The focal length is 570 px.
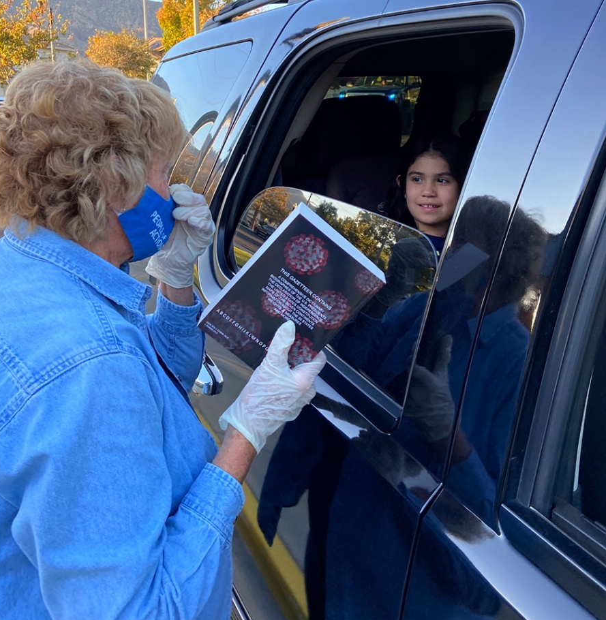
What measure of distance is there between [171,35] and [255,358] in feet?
125

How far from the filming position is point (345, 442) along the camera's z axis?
3.81ft

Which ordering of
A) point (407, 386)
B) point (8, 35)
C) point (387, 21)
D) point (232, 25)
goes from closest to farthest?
point (407, 386) → point (387, 21) → point (232, 25) → point (8, 35)

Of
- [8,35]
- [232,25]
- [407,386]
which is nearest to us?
[407,386]

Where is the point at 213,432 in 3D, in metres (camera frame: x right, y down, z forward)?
(-0.29, 0.40, 1.85)

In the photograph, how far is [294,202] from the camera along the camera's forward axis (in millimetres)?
1593

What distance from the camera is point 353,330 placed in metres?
1.31

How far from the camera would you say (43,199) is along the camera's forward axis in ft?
3.19

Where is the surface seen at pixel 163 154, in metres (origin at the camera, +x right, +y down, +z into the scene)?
(-0.28, -0.31, 1.13)

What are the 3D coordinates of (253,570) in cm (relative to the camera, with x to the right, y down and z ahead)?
(-13, 69, 150)

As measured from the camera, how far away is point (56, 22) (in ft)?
104

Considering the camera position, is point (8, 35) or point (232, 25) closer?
point (232, 25)

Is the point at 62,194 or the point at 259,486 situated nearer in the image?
the point at 62,194

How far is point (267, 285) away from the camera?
1135 mm

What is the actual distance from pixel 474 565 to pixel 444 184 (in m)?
1.56

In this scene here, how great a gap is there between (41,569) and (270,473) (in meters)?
0.66

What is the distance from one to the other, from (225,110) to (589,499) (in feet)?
5.45

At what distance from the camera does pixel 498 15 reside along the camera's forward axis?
1.02m

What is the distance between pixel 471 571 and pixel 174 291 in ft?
3.54

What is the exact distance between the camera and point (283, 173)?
8.78 ft

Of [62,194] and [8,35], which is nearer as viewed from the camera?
[62,194]

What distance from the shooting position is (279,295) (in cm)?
114

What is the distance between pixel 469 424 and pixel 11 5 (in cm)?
3392
